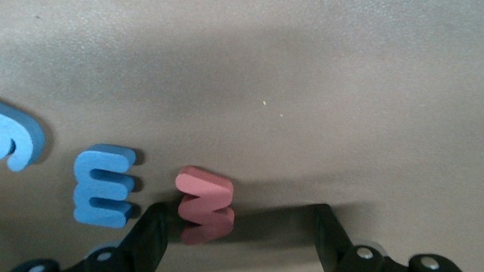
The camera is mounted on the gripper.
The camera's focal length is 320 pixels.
1. If the gripper were lined up over the red-pink zigzag letter @ (x=205, y=205) but meant to reach the blue m-like letter @ (x=102, y=183), which way should it shift in the image, right or left? Answer in JSON.
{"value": "left"}
2. In the camera image, with column numbers increasing rightward, does the blue curled letter @ (x=16, y=136) have a smaller or larger column number than the gripper? Answer in JSON.
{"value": "smaller"}
3. Does nudging the blue m-like letter @ (x=102, y=183) on its right side, as the camera sees it, move it farther or closer, relative to the red-pink zigzag letter @ (x=205, y=205)? Answer in JSON.
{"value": "farther"}
4. Tapping the blue curled letter @ (x=16, y=136) on its right edge sends it which way, toward the centre or away from the centre of the image? Answer in JSON.
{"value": "away from the centre"}
